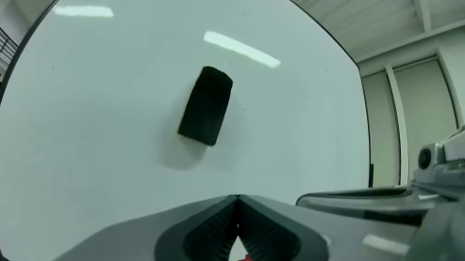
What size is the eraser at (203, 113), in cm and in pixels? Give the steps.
True size ~ 10.9 cm
Edge pixels: (195, 139), (219, 69)
Size in pixels = sqrt((219 - 195)**2 + (139 - 69)**2) = 74 px
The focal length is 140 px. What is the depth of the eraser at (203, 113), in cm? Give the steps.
Distance from the camera = focal length * true size / size in pixels = 140 * 10.9 / 74 = 20.6 cm
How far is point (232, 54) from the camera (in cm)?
24.7
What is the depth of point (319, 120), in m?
0.347
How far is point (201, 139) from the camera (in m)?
0.195
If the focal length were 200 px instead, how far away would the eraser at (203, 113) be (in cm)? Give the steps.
Distance from the camera = focal length * true size / size in pixels = 200 * 10.9 / 74 = 29.5 cm
